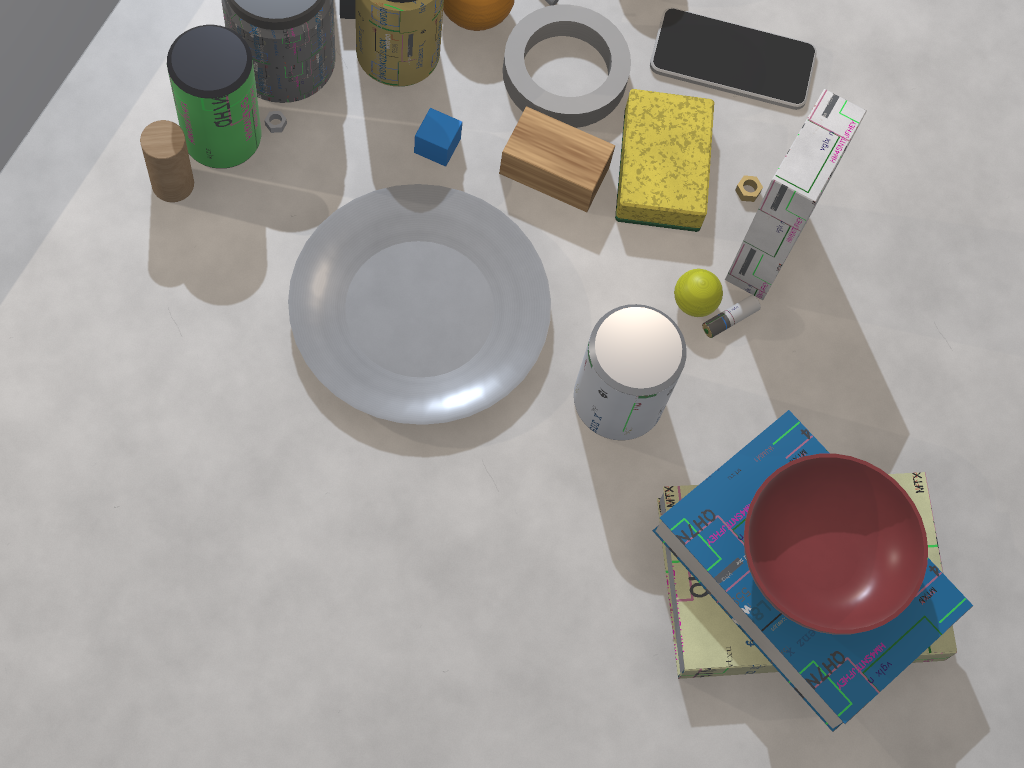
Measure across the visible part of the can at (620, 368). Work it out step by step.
Physical size ≈ 7.1 cm
Endpoints: (585, 352), (671, 392)
Apparent size = √((671 − 585)² + (392 − 352)²) = 95 px
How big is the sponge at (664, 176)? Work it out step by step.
Physical size ≈ 11.7 cm
Endpoints: (660, 226), (671, 94)
Apparent size = √((671 − 660)² + (226 − 94)²) = 132 px
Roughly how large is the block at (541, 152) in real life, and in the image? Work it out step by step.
Physical size ≈ 8.5 cm
Endpoints: (509, 138), (602, 179)
Apparent size = √((602 − 509)² + (179 − 138)²) = 102 px
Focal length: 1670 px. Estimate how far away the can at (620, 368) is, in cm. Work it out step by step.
Distance from the camera = focal length × physical size / apparent size = 1670 × 7.1 / 95 = 124.8 cm
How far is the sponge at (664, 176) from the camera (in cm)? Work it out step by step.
Distance from the camera = focal length × physical size / apparent size = 1670 × 11.7 / 132 = 148.0 cm
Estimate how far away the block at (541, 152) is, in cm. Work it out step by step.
Distance from the camera = focal length × physical size / apparent size = 1670 × 8.5 / 102 = 139.2 cm
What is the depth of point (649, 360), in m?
1.246
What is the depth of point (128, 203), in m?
1.380
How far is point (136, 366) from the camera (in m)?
1.329
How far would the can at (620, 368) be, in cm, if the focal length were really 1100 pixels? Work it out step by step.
Distance from the camera = focal length × physical size / apparent size = 1100 × 7.1 / 95 = 82.2 cm
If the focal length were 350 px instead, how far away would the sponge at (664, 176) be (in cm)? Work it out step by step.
Distance from the camera = focal length × physical size / apparent size = 350 × 11.7 / 132 = 31.0 cm
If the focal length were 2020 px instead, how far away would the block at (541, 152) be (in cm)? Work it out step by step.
Distance from the camera = focal length × physical size / apparent size = 2020 × 8.5 / 102 = 168.3 cm
